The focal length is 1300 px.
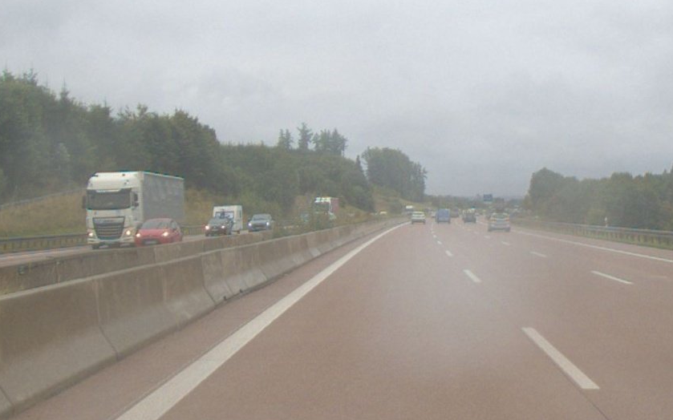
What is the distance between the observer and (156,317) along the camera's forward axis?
1509 centimetres

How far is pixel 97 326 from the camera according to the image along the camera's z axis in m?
13.1

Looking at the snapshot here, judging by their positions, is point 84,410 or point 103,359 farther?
point 103,359

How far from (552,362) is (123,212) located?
60.3 metres

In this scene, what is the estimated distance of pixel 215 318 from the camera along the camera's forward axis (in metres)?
18.3

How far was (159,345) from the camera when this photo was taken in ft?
48.1

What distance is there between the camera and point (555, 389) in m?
11.2

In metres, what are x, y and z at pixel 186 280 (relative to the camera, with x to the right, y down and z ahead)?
(-2.09, 0.94, 18.40)

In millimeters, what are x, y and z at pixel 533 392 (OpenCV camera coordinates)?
(1668, 1475, 10889)

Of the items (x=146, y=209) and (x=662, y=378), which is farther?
(x=146, y=209)

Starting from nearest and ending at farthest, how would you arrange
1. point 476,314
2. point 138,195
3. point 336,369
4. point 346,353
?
point 336,369 < point 346,353 < point 476,314 < point 138,195

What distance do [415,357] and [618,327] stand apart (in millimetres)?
4639

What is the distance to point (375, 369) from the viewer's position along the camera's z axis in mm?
12501

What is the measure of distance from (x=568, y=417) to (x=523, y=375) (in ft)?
8.25

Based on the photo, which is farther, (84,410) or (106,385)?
(106,385)

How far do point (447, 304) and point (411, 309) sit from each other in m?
1.07

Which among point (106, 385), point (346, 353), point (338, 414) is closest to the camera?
point (338, 414)

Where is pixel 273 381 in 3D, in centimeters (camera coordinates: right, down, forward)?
(-56, 146, 1169)

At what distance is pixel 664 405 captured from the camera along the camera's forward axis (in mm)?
10289

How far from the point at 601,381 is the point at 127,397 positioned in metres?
4.17

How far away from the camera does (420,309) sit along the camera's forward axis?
65.9ft

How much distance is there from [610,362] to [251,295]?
36.6 ft

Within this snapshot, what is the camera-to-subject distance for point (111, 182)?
2831 inches
